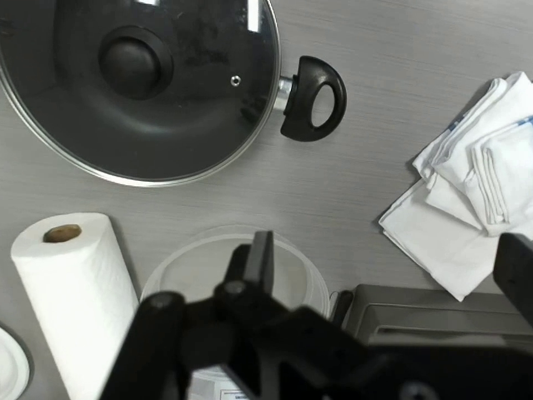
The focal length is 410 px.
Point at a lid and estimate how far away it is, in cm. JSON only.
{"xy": [139, 76], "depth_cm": 32.2}
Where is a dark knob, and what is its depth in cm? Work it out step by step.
Position in the image: (134, 54)
Edges: (108, 83), (161, 42)
Size in pixels = √((161 − 108)² + (83 − 42)²) = 67 px
Physical size ≈ 5.4 cm
Depth = focal length × physical size / size in pixels = 410 × 5.4 / 67 = 33.0 cm
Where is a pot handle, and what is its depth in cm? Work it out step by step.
Position in the image: (317, 75)
Edges: (306, 141), (327, 64)
Size in pixels = √((327 − 306)² + (141 − 64)²) = 80 px
Physical size ≈ 7.6 cm
Depth = focal length × physical size / size in pixels = 410 × 7.6 / 80 = 39.0 cm
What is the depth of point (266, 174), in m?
0.54
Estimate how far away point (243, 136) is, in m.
0.41
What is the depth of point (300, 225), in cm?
57.7
